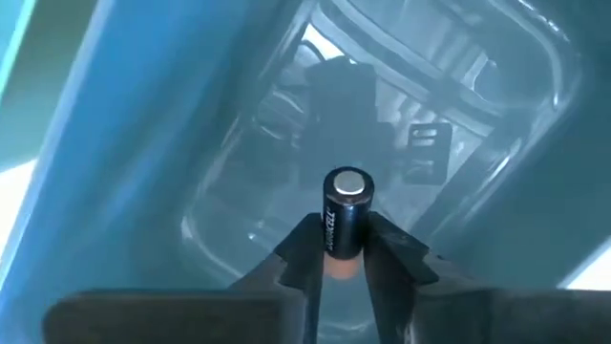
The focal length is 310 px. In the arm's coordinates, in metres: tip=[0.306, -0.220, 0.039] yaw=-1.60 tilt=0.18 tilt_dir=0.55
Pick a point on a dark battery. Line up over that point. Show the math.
Dark battery: pixel (346, 215)
Spot straight below the gripper: (339, 228)
Gap right in the picture ≈ 0.002 m
Gap up in the picture ≈ 0.012 m
Picture right, in the arm's axes = (cos(yaw), sin(yaw)) = (cos(-1.60), sin(-1.60)) = (-0.029, -1.000)
Picture up, in the arm's axes = (-sin(yaw), cos(yaw)) = (1.000, -0.029)
Move = gap right · picture right + gap up · picture up = 0.002 · (-0.029, -1.000) + 0.012 · (1.000, -0.029) = (0.012, -0.002) m
New position = tip + move = (0.306, -0.220) + (0.012, -0.002) = (0.318, -0.222) m
Distance to move = √(0.012² + (-0.002)²) = 0.012 m
Already lined up (within 0.02 m)? 0.012 < 0.02, so yes
